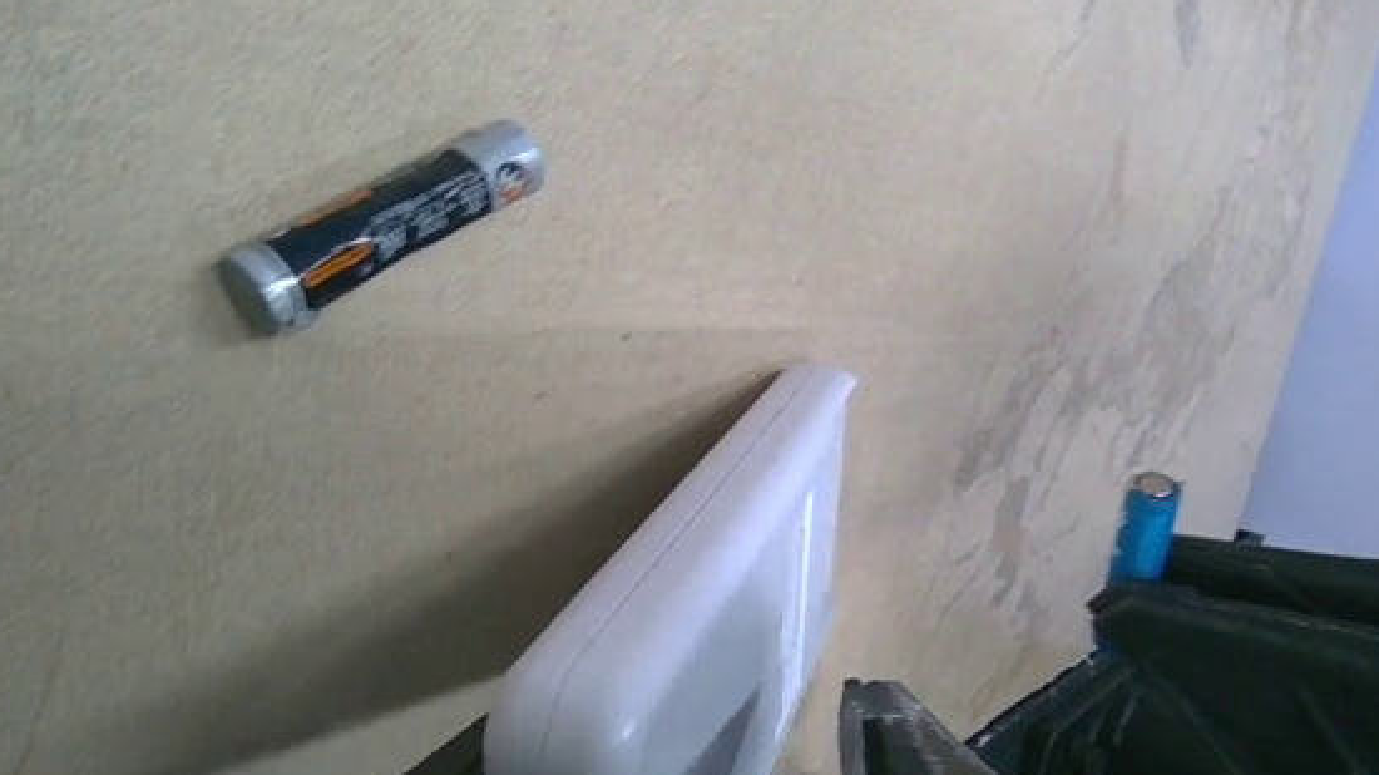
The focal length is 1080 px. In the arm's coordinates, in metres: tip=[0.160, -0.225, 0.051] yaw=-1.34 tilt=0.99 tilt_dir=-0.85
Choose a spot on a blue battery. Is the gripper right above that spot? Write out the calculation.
Blue battery: at (1154, 492)
Spot straight below the gripper: (711, 697)
Offset right in the image ≈ 0.097 m
Offset up in the image ≈ 0.005 m
Image right, in the arm's axes = (cos(yaw), sin(yaw)) = (cos(-1.34), sin(-1.34)) = (0.229, -0.973)
Image up, in the arm's axes = (-sin(yaw), cos(yaw)) = (0.973, 0.229)
Move = offset right × image right + offset up × image up = 0.097 × (0.229, -0.973) + 0.005 × (0.973, 0.229) = (0.027, -0.093) m
Goal = tip + move = (0.160, -0.225) + (0.027, -0.093) = (0.187, -0.318) m
Distance to move = √(0.027² + (-0.093)²) = 0.097 m
Lined up (within 0.02 m)? 0.097 ≥ 0.02, so no
